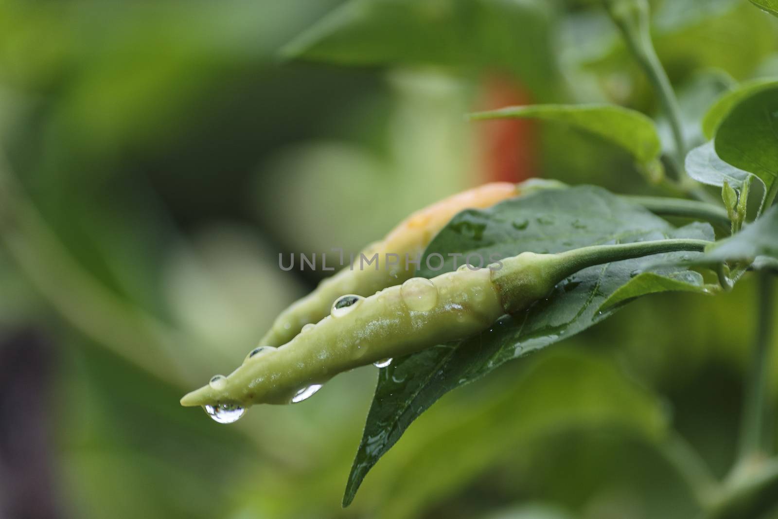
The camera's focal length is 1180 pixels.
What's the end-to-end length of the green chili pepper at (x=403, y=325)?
2.2in
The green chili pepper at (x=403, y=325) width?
0.3in
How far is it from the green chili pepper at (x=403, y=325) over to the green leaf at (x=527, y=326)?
0.6in
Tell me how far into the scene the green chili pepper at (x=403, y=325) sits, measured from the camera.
4.8in
